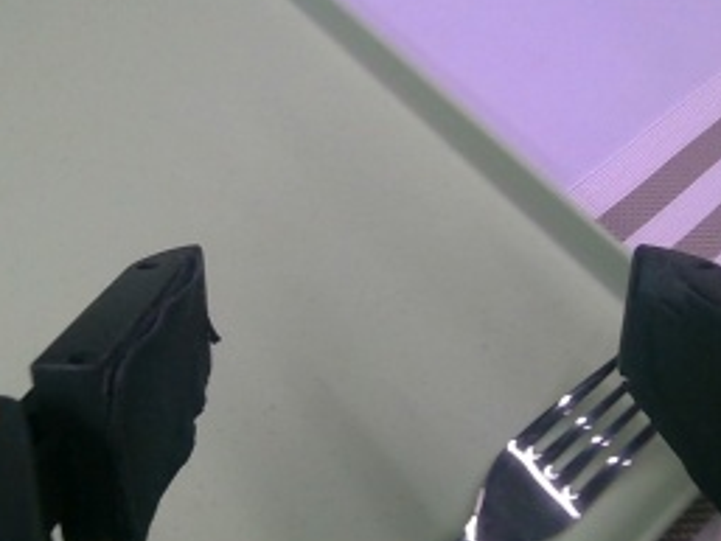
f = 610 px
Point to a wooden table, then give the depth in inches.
Not visible.
Calculate the distance from the surface at <399, 284> to the tray near <46, 121>. Measure in inches.
6 inches.
At what distance from the camera does the shiny tines appear (inches)?
6 inches.
What is the true 3D distance from the surface at <194, 77> to the surface at <150, 438> (inches)?
7 inches.
